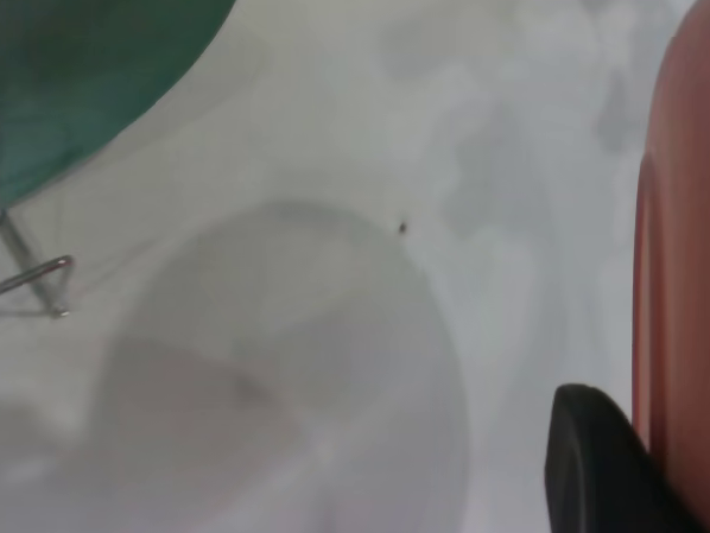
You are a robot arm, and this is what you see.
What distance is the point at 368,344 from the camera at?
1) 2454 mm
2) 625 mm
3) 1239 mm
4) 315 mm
4) 315 mm
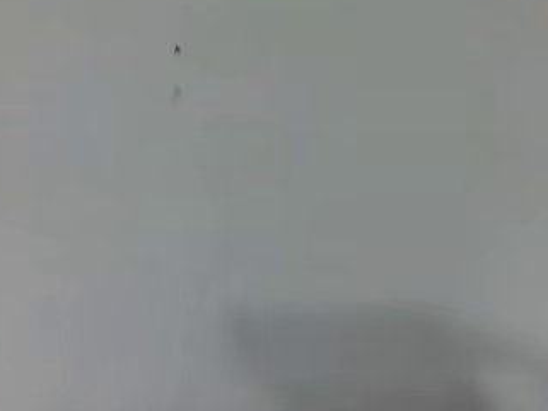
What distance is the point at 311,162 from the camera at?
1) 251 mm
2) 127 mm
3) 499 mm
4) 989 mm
3) 499 mm
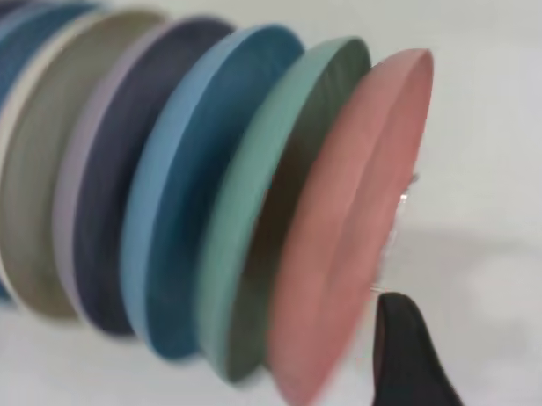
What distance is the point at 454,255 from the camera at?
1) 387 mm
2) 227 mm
1) 387 mm
